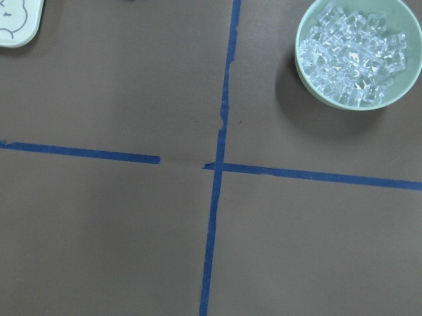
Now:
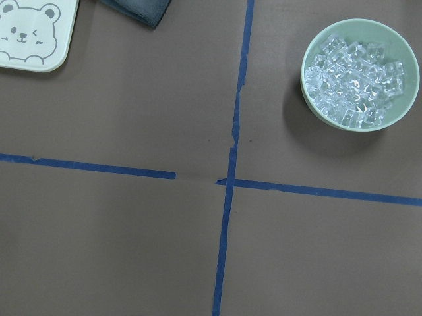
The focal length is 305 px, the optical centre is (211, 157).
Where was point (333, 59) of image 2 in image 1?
[331, 31]
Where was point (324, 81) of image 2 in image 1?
[320, 55]
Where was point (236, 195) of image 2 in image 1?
[225, 181]
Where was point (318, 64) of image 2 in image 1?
[314, 37]
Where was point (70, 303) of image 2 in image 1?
[49, 295]
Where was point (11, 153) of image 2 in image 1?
out of view
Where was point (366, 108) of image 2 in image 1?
[366, 85]
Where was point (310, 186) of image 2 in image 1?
[304, 170]
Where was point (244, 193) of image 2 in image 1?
[234, 178]
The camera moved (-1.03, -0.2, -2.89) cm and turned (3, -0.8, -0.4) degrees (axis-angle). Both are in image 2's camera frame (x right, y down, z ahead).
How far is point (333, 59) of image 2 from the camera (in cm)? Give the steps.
Same point in image 1: (331, 31)
Lens distortion: small
Corrected for the turn = (331, 31) rotated by (-3, 0.8, 0.4) degrees = (334, 50)
Disparity in y = 50 − 59 = -9 px, too small to triangulate
Depth ≈ 37.8 cm
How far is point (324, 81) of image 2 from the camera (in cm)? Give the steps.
Same point in image 1: (320, 55)
Lens distortion: small
Corrected for the turn = (320, 55) rotated by (-3, 0.8, 0.4) degrees = (324, 73)
Disparity in y = 73 − 81 = -8 px, too small to triangulate
Depth ≈ 37.5 cm
